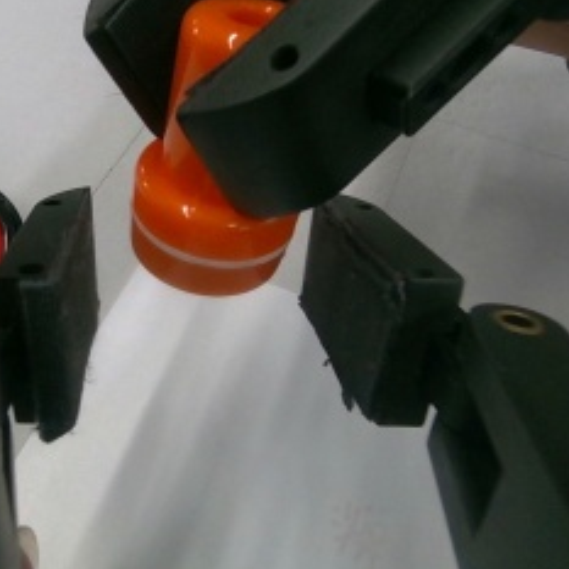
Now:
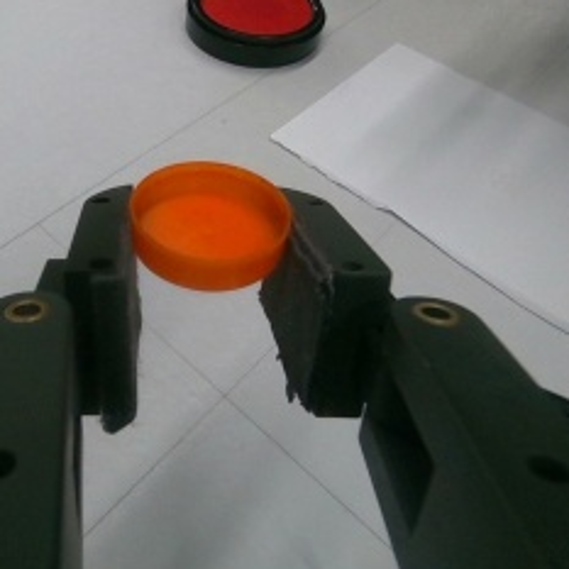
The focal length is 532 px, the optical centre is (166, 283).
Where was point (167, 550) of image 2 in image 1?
out of view
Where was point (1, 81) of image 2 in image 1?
out of view
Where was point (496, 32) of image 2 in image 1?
hidden
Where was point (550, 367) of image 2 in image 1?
out of view
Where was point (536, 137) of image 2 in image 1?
hidden
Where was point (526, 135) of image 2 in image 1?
hidden
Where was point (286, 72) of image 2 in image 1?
out of view
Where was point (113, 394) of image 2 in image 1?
on the gripper
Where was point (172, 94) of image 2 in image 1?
out of view
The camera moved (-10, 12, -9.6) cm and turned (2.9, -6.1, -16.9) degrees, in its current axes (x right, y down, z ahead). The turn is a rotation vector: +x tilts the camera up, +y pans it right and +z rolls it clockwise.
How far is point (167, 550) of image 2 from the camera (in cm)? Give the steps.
Match in image 1: out of view, so can't triangulate
Depth by eye ≈ 13.7 cm
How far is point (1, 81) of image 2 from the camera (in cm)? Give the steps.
Match in image 1: out of view, so can't triangulate
Depth by eye ≈ 24.0 cm
